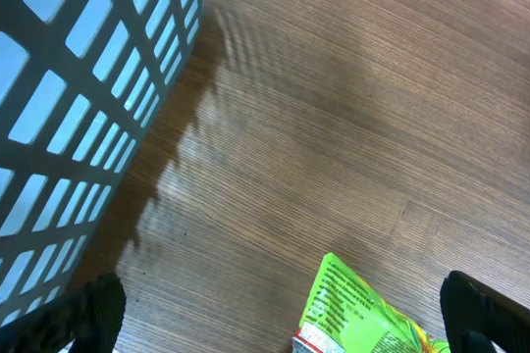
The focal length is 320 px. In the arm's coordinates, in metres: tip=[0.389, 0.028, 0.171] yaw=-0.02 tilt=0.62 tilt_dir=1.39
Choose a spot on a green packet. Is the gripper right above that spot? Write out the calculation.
Green packet: at (349, 323)
Where the gripper would land: (258, 249)
Offset right in the image ≈ 0.072 m
Offset up in the image ≈ -0.056 m
Image right, in the arm's axes = (cos(yaw), sin(yaw)) = (cos(-0.02), sin(-0.02)) = (1.000, -0.020)
Image up, in the arm's axes = (-sin(yaw), cos(yaw)) = (0.020, 1.000)
Move = offset right × image right + offset up × image up = 0.072 × (1.000, -0.020) + (-0.056) × (0.020, 1.000) = (0.071, -0.057) m
New position = tip + move = (0.389, 0.028) + (0.071, -0.057) = (0.460, -0.029) m
Distance to move = √(0.071² + (-0.057)²) = 0.091 m
Lined up (within 0.02 m)? 0.091 ≥ 0.02, so no
